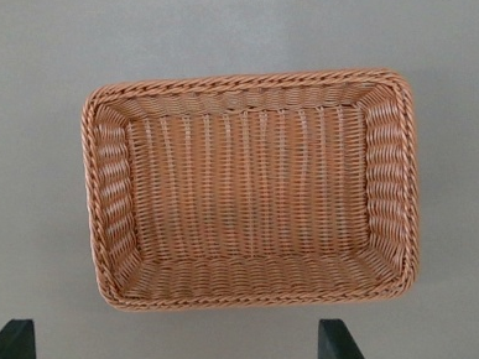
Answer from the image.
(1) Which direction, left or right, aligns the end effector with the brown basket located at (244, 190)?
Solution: Easy: right.
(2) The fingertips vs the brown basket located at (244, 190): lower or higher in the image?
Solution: In the image, the fingertips appear lower than the brown basket located at (244, 190).
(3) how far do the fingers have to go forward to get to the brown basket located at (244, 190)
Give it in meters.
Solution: 0.390 meters.
